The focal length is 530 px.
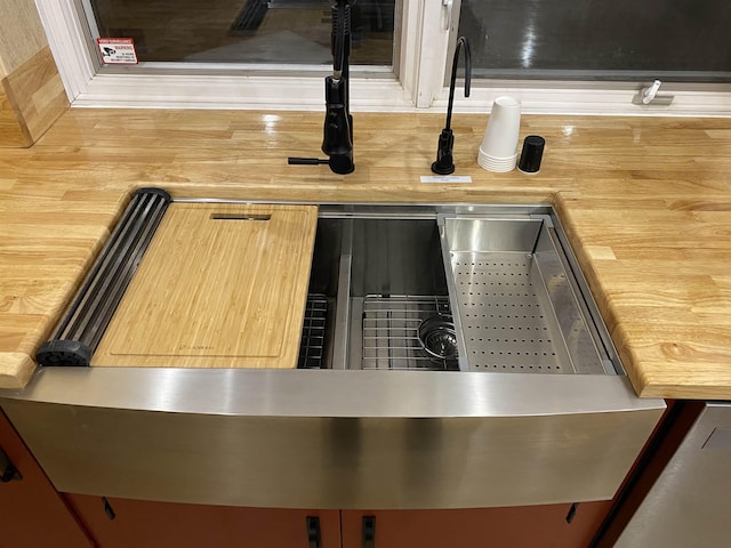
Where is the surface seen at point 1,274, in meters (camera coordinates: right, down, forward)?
(-0.64, 0.00, 0.93)

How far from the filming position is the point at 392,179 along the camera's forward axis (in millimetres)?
1203

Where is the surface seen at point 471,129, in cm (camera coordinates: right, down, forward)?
(28, -39, 141)

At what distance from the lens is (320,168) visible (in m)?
1.23

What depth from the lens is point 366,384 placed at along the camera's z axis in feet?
2.64

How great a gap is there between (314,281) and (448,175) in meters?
0.41

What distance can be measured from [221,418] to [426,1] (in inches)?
44.1

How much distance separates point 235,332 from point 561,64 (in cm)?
122

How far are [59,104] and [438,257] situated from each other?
1100mm

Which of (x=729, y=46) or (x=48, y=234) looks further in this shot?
(x=729, y=46)

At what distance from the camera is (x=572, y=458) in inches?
33.7

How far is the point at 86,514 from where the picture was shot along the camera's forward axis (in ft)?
3.43

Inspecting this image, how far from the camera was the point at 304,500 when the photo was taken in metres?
0.91

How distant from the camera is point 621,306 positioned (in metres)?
0.90

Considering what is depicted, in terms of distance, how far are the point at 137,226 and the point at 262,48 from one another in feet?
2.44

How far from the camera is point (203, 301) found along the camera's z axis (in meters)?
0.94

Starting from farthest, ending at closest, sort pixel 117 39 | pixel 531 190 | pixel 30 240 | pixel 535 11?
pixel 535 11 > pixel 117 39 > pixel 531 190 > pixel 30 240

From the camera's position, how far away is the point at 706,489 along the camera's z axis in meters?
0.94

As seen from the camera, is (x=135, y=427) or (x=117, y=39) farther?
(x=117, y=39)

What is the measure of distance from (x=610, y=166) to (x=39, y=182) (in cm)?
131

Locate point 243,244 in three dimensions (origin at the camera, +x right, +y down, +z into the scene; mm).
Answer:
(-247, -59, 1073)

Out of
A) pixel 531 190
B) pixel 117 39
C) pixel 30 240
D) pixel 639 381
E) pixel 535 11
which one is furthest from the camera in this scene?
pixel 535 11

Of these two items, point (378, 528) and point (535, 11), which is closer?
point (378, 528)
